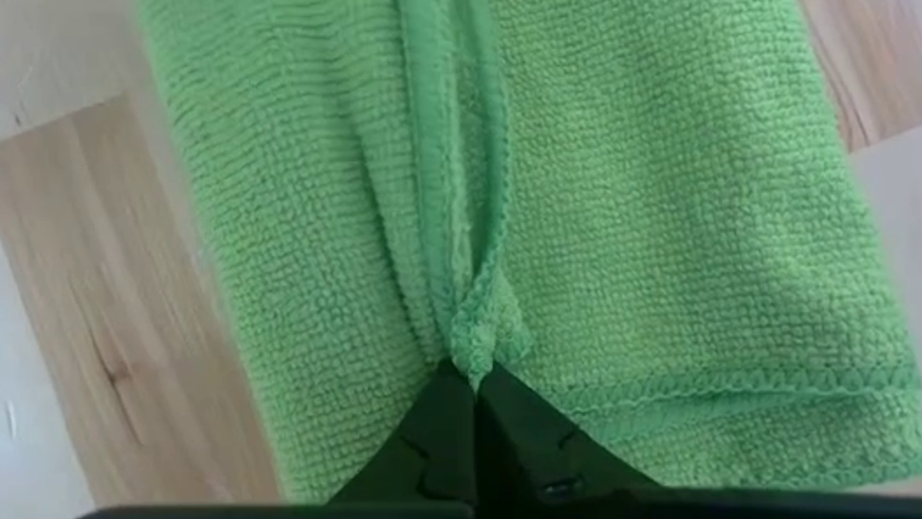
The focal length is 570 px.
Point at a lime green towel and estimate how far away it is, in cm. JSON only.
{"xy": [544, 230], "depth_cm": 11.4}
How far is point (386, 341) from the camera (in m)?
0.106
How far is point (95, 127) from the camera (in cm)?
12.9
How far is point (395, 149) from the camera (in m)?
0.107
